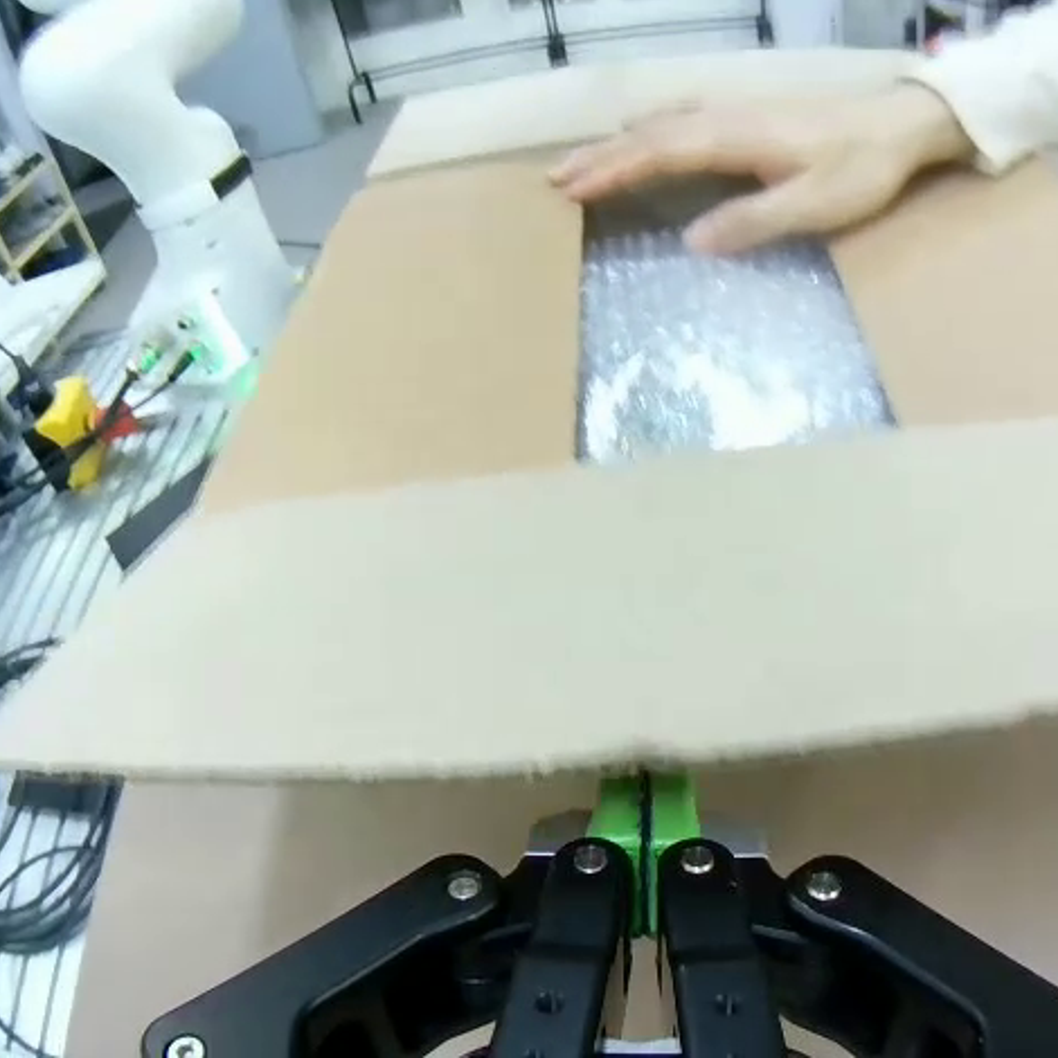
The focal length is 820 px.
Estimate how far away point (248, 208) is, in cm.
67.8
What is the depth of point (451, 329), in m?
0.281
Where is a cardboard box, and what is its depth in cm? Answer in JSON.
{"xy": [984, 642], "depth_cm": 12.1}
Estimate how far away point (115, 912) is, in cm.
25.4
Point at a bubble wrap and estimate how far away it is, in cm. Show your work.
Pixel: (707, 354)
Edges: (583, 350), (855, 325)
Size in the image = √((855 - 583)² + (350 - 325)²) = 273 px
Real size ≈ 9.4 cm
Distance = focal length × real size / size in the image = 820 × 9.4 / 273 = 28.2 cm
